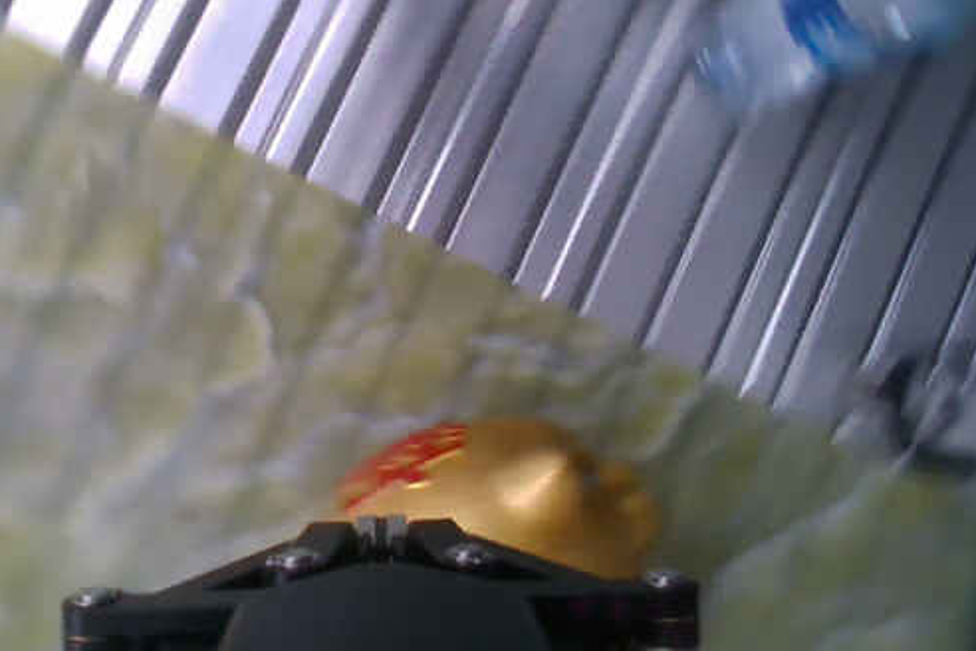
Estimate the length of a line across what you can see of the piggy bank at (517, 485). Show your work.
Physical size ≈ 13.1 cm
Edges: (380, 454), (654, 517)
Size in pixels = √((654 - 380)² + (517 - 454)²) = 281 px
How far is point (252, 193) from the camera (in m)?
0.442
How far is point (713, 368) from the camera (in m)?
0.483
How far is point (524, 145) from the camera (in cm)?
46.9
